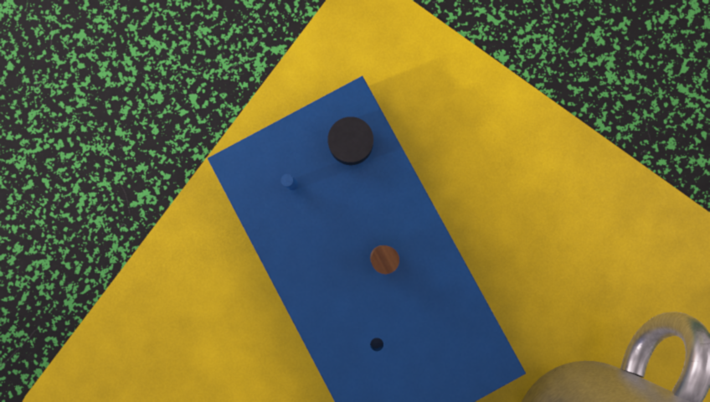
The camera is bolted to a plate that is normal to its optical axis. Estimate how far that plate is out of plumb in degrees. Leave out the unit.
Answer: 86
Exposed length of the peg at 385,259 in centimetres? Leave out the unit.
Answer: 2.3
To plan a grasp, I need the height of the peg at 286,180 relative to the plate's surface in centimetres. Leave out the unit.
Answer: 2.0
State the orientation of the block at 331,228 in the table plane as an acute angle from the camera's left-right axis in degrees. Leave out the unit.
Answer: 62
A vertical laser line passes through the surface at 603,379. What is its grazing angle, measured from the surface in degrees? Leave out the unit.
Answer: 1
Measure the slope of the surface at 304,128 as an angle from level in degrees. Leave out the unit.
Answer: 0
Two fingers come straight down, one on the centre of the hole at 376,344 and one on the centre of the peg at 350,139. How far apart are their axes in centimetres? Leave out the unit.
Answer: 9.2
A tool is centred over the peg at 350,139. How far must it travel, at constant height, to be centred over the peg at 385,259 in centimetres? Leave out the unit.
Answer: 5.4
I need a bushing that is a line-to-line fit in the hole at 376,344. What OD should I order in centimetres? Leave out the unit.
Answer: 0.6
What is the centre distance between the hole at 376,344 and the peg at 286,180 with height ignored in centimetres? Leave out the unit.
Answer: 8.2
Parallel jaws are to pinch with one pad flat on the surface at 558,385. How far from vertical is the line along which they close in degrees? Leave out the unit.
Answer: 88
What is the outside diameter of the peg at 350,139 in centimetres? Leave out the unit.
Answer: 2.0
